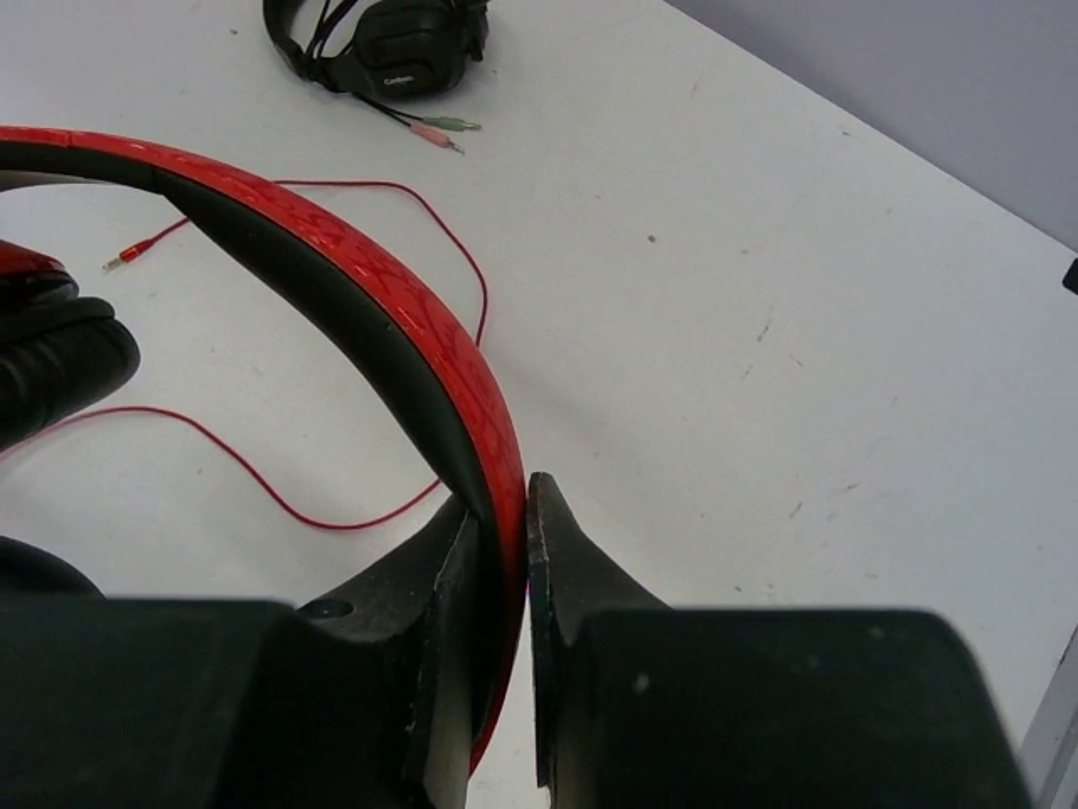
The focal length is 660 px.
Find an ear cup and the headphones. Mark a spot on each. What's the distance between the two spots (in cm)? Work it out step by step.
Ear cup: pixel (64, 366), depth ≈ 13.0 cm
Headphones: pixel (410, 49), depth ≈ 49.6 cm
Offset across the image ≈ 26.7 cm
Depth offset = 49.6 − 13.0 = 36.6 cm
Total distance = √(offset across the image² + depth offset²) = √(26.7² + 36.6²) = 45.3 cm
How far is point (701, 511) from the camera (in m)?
0.446
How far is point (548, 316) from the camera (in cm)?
49.0
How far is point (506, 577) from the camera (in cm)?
11.7
